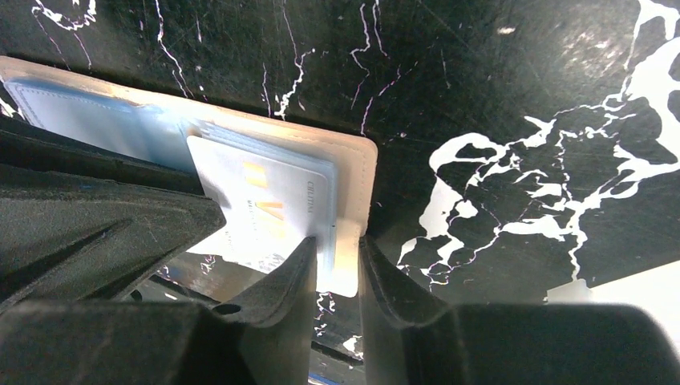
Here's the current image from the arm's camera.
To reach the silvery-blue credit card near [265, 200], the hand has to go left.
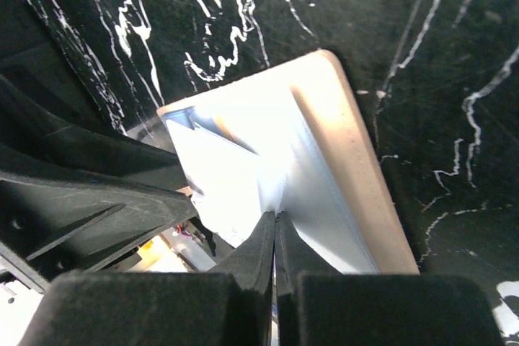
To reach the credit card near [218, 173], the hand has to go left.
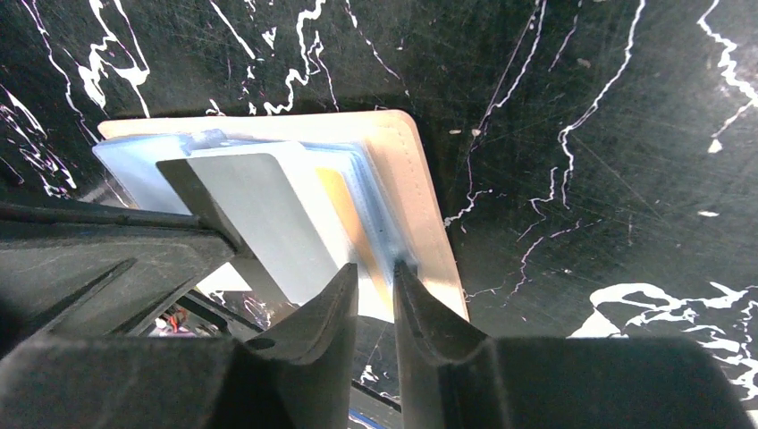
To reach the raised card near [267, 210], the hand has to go left.
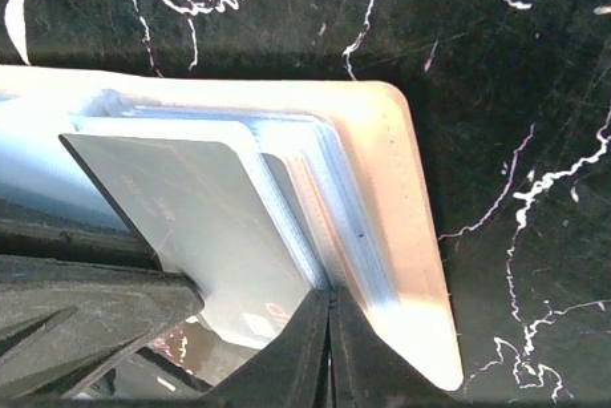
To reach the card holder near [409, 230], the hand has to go right.
